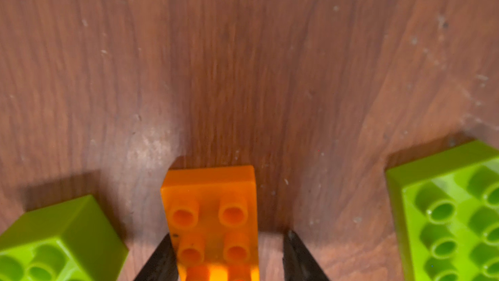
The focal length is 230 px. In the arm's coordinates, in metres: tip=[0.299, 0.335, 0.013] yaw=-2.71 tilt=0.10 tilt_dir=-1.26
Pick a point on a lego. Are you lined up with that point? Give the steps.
Lego: at (212, 216)
Going straight down, the gripper lands at: (235, 247)
Error right in the image ≈ -0.008 m
Error up in the image ≈ 0.025 m
Image right, in the arm's axes = (cos(yaw), sin(yaw)) = (cos(-2.71), sin(-2.71)) = (-0.908, -0.418)
Image up, in the arm's axes = (-sin(yaw), cos(yaw)) = (0.418, -0.908)
Move = error right × image right + error up × image up = -0.008 × (-0.908, -0.418) + 0.025 × (0.418, -0.908) = (0.018, -0.019) m
Target = tip + move = (0.299, 0.335) + (0.018, -0.019) = (0.317, 0.316) m
Length of the move = √(0.018² + (-0.019)²) = 0.026 m
Lined up (within 0.02 m)? 0.026 ≥ 0.02, so no
